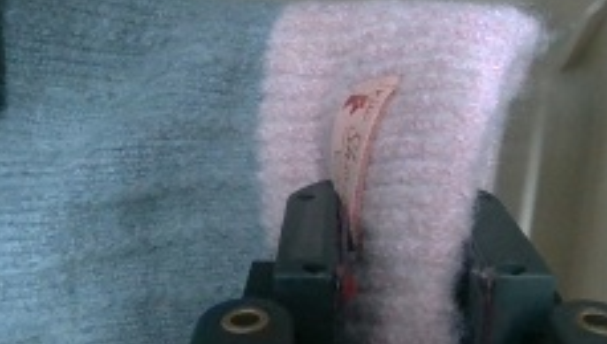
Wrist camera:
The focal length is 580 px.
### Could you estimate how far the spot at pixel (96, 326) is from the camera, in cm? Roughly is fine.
About 11 cm

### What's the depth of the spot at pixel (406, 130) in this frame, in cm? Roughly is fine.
About 9 cm

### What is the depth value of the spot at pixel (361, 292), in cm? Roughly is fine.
About 9 cm

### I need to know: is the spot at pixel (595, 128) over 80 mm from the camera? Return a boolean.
True

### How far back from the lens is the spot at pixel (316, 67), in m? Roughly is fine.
About 0.12 m

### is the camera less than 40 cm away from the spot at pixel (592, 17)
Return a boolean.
True

